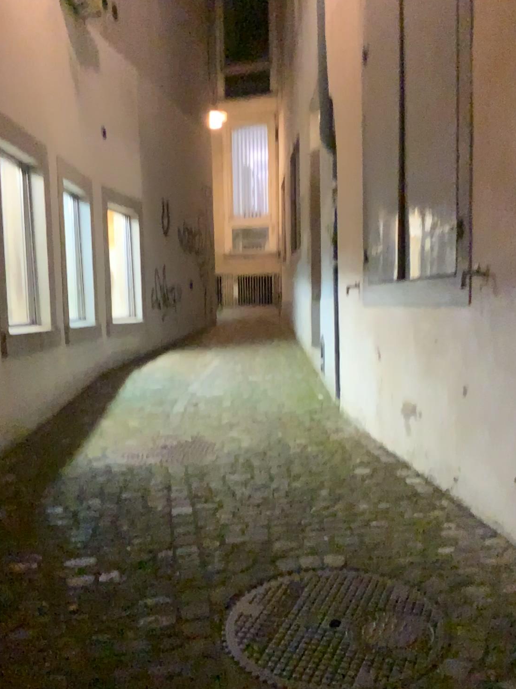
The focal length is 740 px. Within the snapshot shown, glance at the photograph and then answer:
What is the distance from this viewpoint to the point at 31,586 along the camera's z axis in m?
2.65

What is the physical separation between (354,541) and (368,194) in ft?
7.49

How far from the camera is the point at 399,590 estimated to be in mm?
2522

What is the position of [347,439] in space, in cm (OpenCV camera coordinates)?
(54, 58, 447)

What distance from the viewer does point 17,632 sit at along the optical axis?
7.66 feet

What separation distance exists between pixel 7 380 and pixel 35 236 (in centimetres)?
103

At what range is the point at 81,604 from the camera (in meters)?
2.52

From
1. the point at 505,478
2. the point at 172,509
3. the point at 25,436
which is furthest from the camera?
the point at 25,436

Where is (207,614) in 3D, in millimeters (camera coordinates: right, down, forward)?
(-167, 893, 2417)

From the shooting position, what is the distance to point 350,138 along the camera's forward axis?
480 centimetres

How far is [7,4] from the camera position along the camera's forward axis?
4.59m

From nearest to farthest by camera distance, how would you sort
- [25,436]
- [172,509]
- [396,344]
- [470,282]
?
1. [470,282]
2. [172,509]
3. [396,344]
4. [25,436]

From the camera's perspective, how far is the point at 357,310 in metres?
4.77

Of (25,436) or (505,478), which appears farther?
(25,436)

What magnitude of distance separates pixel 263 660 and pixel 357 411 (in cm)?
279

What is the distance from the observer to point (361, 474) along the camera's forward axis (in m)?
3.78

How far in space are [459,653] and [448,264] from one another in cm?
176

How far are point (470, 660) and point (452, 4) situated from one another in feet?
8.49

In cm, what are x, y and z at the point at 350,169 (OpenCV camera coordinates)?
(60, -113, 482)

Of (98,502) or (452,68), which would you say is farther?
(98,502)

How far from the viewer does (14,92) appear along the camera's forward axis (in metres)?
4.66

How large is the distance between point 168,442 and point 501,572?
7.69 feet
